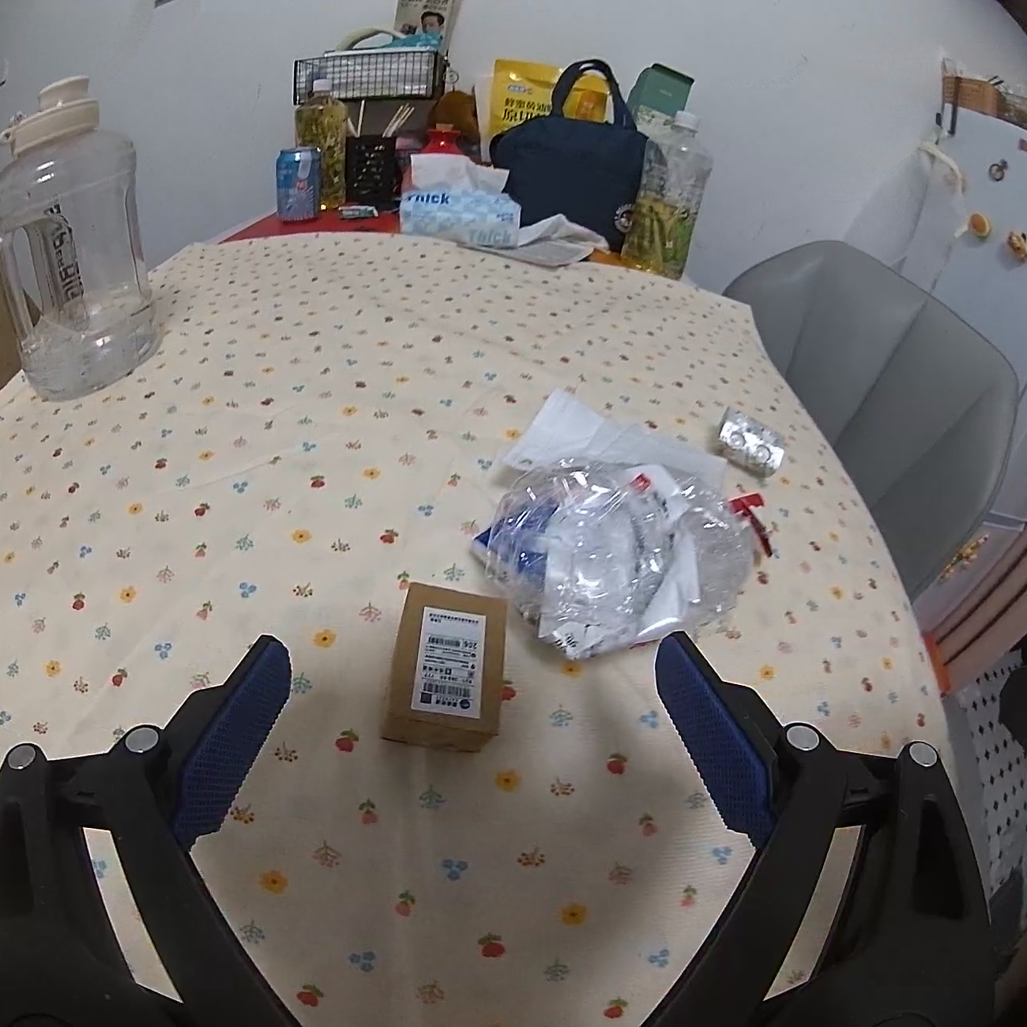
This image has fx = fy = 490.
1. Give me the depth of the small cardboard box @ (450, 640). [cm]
13.9 cm, roughly.
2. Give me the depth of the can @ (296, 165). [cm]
51.9 cm, roughly.
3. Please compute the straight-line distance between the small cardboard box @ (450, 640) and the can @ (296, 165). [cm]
Roughly 67.7 cm in a straight line.
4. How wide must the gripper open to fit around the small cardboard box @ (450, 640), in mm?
The small cardboard box @ (450, 640): about 33 mm.
